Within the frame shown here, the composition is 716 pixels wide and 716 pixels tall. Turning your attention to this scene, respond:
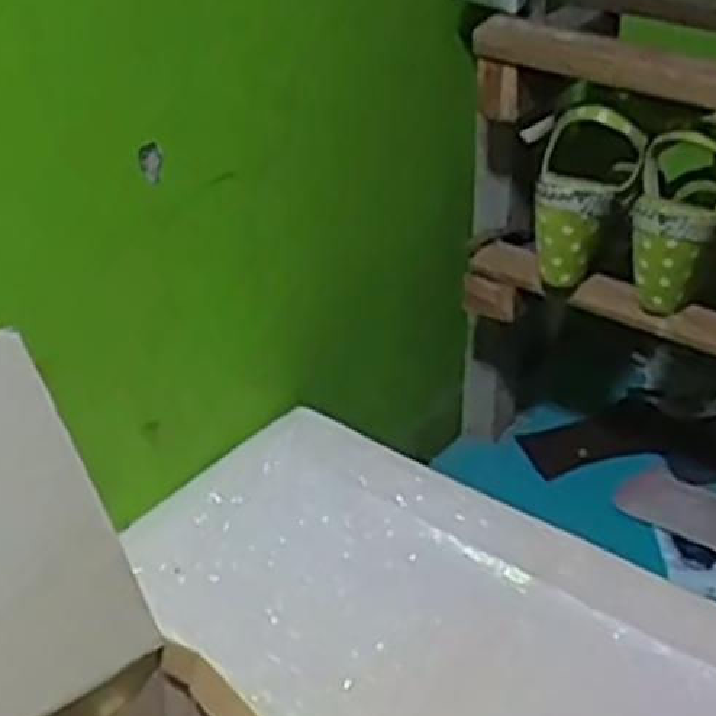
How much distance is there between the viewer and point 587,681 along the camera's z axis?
2.358 feet

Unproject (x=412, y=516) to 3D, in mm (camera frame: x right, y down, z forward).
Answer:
(40, 116, 833)

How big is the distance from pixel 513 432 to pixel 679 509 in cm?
18.5

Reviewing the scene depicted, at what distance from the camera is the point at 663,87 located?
0.762m

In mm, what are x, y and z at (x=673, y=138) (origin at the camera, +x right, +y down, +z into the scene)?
(231, -161, 833)

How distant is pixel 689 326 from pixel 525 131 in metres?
0.197

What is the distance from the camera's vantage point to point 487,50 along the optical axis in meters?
0.839

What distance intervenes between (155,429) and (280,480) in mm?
107

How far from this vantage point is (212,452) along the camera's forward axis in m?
0.871

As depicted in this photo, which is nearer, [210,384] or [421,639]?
[421,639]

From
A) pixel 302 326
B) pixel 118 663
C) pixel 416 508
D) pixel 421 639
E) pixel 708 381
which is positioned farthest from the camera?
pixel 708 381

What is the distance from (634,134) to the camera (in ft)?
2.747

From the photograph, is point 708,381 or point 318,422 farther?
point 708,381

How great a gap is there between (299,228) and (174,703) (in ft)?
1.413

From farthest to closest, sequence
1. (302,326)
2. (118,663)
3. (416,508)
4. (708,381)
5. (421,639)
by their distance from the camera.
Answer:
(708,381)
(302,326)
(416,508)
(421,639)
(118,663)

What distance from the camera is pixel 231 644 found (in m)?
0.748

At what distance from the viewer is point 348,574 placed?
0.806 meters

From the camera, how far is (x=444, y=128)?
0.948 meters

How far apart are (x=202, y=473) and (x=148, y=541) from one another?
0.247 ft

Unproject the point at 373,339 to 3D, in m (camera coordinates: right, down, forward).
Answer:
(0.014, -0.016, 1.014)

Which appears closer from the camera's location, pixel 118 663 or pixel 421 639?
pixel 118 663

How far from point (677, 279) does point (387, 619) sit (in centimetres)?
32.3

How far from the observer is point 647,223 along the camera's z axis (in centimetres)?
82.2
